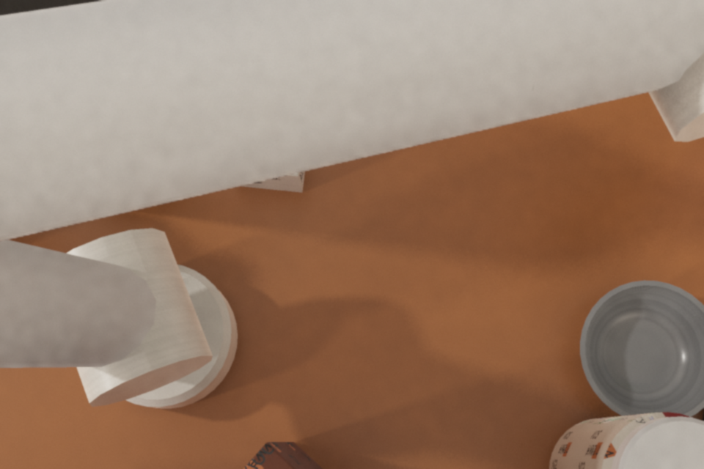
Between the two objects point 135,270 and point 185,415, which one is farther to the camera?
point 185,415

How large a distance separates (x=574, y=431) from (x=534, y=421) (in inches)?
1.38

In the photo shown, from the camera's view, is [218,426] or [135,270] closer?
[135,270]

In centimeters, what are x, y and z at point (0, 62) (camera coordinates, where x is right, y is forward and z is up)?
(-7.3, 18.5, 3.5)

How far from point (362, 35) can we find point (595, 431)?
319mm

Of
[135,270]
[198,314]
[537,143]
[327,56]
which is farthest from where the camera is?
[537,143]

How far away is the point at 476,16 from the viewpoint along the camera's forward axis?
0.22 m

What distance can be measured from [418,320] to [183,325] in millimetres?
171

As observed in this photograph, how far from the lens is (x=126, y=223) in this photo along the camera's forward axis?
57.5 cm

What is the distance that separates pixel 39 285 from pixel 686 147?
42.2 centimetres

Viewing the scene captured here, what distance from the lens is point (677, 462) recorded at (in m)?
0.40

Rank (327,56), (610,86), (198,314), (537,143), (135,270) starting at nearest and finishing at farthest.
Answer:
(327,56) → (610,86) → (135,270) → (198,314) → (537,143)

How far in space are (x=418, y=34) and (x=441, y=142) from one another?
371 millimetres

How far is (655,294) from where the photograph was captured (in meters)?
0.54

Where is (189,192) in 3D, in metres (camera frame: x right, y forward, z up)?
(-0.038, 0.213, 0.010)

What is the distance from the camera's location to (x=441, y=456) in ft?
1.77

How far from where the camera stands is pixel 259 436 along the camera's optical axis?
54.4 centimetres

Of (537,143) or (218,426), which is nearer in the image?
(218,426)

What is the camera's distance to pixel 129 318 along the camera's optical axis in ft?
1.33

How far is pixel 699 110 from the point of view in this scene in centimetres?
26.1

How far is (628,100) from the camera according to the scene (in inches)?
23.23

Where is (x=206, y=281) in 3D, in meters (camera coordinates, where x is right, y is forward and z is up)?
(-0.086, 0.533, -0.028)

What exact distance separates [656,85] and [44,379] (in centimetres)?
42.4
